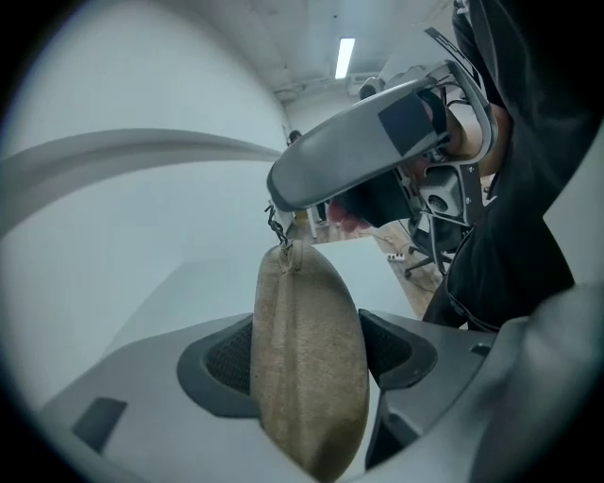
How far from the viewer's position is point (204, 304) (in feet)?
1.270

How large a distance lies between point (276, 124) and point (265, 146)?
4.308 feet

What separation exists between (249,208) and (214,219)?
0.595m

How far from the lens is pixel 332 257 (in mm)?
452

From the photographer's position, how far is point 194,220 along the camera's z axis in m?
0.847

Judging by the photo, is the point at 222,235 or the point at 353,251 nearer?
the point at 353,251

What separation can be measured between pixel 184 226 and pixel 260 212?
1160mm

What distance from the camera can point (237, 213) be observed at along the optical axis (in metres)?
1.354

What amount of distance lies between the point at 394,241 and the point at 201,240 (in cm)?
239.5

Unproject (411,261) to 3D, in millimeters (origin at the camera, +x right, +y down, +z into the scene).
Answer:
(1371, 265, 1595)

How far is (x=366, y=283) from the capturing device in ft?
1.059

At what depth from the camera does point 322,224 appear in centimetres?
288.0

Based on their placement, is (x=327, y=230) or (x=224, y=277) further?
(x=327, y=230)

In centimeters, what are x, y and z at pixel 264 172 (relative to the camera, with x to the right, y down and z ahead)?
(-65.9, -111.3, 211.6)

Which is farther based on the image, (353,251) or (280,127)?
(280,127)

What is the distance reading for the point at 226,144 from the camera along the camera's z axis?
1.172 metres

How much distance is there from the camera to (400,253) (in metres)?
1.749

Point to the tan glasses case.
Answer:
[304,397]
